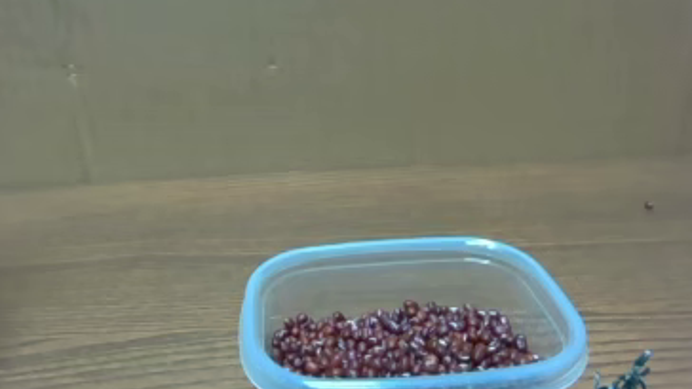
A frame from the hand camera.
What is the distance between the camera and the surface at column 373, row 274, in centimetres? Digits only.
35.7
What's the depth to the surface at column 613, row 105, in centimetres? Digits only.
63.7
In the actual world, the surface at column 443, row 331 is how far from the surface at column 232, row 118, in centimetres? Digits only.
34.4
